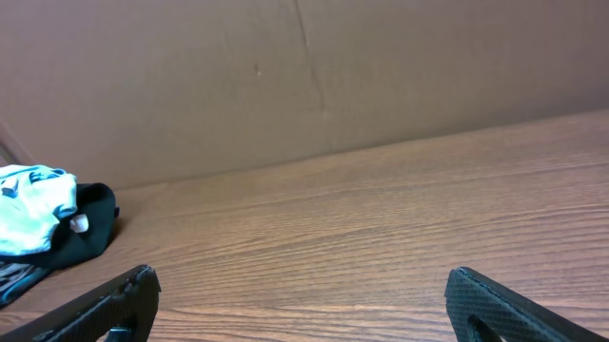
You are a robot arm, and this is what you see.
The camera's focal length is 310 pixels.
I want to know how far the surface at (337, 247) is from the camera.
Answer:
38.6 cm
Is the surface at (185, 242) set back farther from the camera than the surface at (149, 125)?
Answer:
No
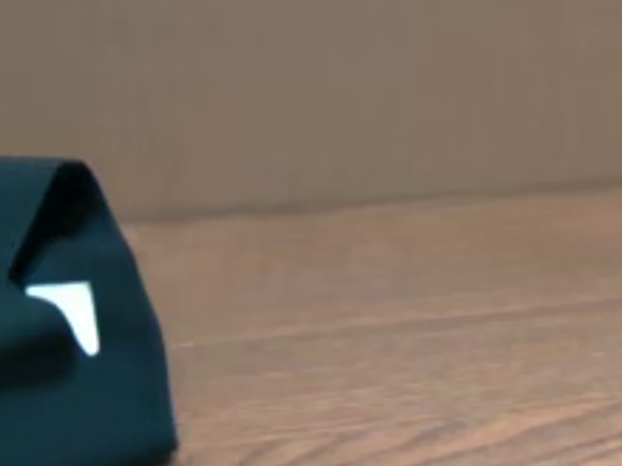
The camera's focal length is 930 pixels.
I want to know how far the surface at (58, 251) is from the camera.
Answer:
39.7 cm
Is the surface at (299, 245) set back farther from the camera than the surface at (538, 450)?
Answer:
Yes
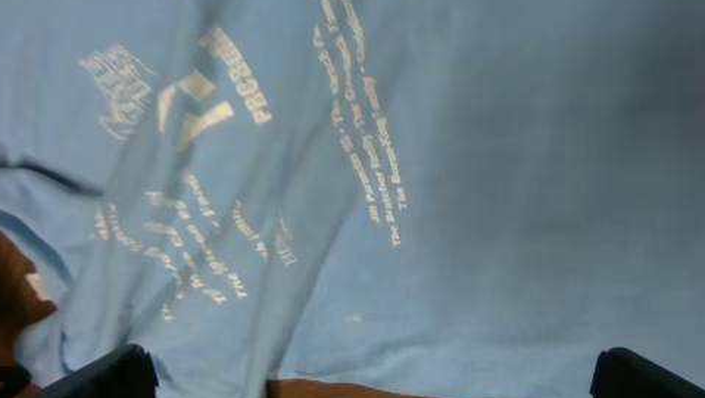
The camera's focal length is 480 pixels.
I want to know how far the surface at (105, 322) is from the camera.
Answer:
40.3 cm
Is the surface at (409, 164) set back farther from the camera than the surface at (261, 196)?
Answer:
No
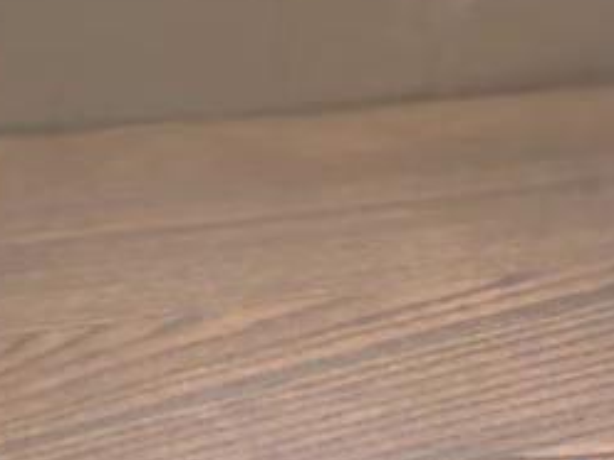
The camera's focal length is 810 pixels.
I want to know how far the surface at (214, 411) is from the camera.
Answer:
35.1 cm
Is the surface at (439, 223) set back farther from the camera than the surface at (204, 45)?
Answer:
No
